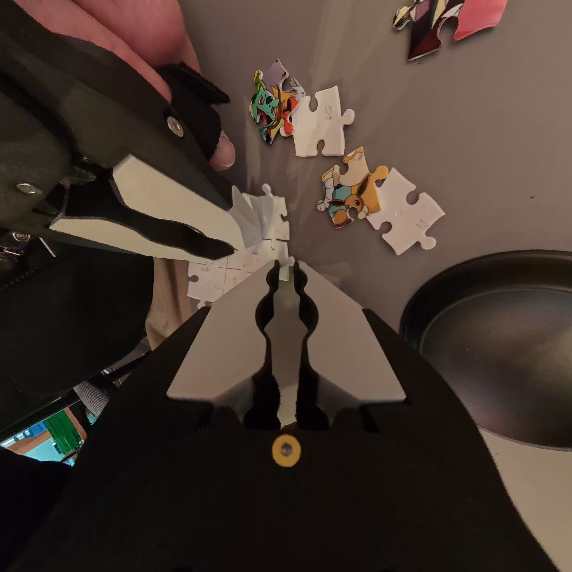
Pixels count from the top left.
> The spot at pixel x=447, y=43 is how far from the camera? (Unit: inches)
3.4 in
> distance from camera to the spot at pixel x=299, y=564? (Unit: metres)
0.037 m
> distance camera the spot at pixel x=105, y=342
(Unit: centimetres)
26.7 cm
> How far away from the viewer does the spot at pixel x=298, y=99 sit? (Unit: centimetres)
11.6 cm
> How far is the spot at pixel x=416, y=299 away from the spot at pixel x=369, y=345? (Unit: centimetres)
5.6 cm
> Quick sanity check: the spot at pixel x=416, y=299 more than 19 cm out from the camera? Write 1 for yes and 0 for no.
0
